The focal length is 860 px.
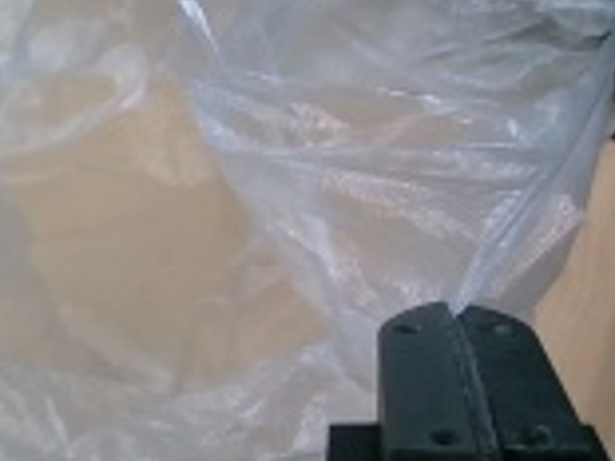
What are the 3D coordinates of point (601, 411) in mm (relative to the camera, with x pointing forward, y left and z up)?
(359, -127, -78)

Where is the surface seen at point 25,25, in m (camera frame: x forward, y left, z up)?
(0.213, 0.065, 0.047)

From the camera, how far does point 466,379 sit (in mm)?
91

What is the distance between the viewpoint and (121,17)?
0.713 feet

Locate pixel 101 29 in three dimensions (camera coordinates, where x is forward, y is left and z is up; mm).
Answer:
(217, 49, 47)

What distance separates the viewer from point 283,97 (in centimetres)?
20.8

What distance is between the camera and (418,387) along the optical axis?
89 mm

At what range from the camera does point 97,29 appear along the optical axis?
21.7 centimetres

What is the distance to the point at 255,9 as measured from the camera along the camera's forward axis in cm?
21.6

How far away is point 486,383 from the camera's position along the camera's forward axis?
9.0 centimetres

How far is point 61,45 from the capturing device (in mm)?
215

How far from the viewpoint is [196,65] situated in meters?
0.214
